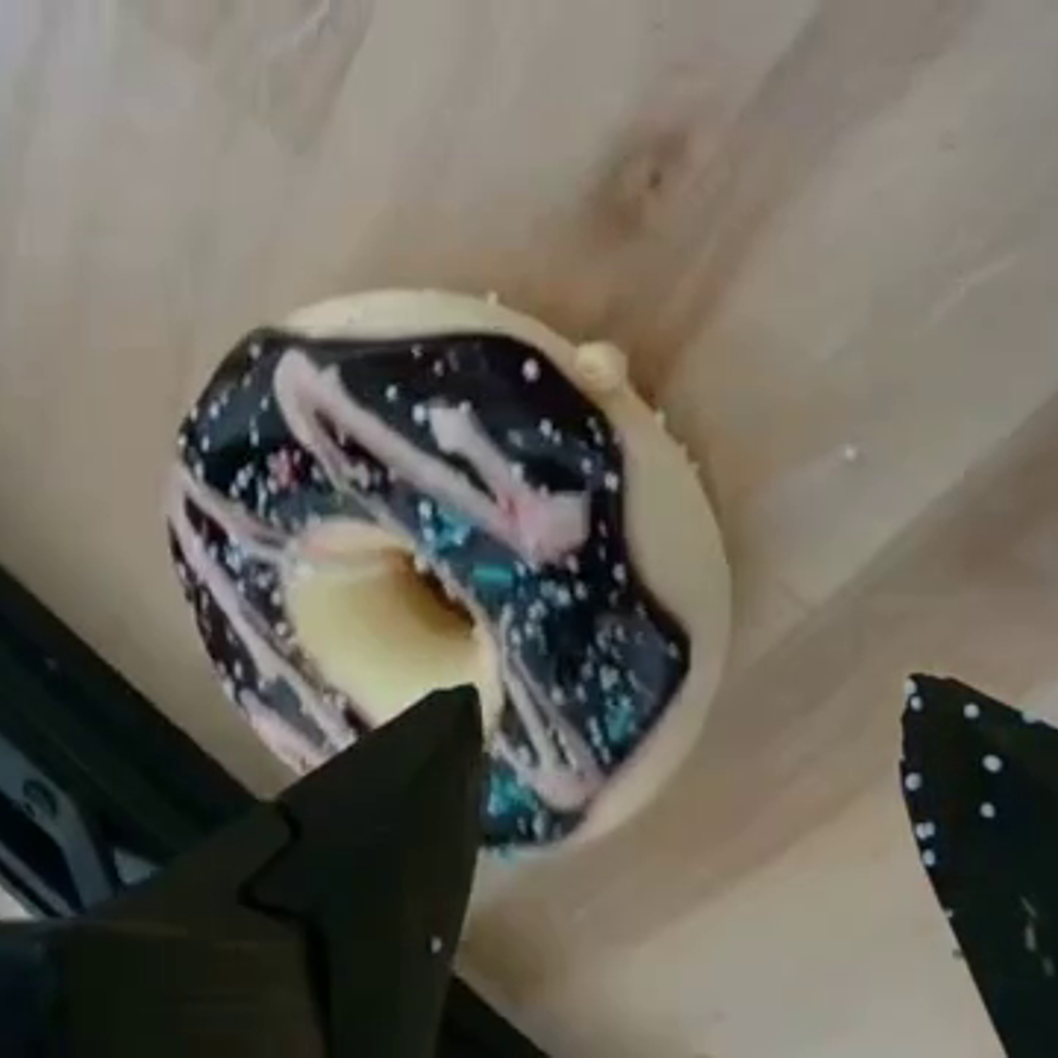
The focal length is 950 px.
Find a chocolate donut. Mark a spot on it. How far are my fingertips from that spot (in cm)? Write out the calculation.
Where the fingertips would meet: pixel (683, 705), depth ≈ 11.0 cm
Chocolate donut: pixel (421, 465), depth ≈ 11.5 cm
Ahead = object depth - fingertip depth = 11.5 - 11.0 = 0.5 cm
Right of the fingertips ≈ -3.1 cm
Down from the fingertips ≈ -2.8 cm
Total distance = sqrt(ahead^2 + right^2 + down^2) = sqrt(0.5^2 + (-3.1)^2 + (-2.8)^2) = 4.2 cm
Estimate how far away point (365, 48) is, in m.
0.131
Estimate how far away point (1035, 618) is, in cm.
12.6
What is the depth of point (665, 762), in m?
0.130
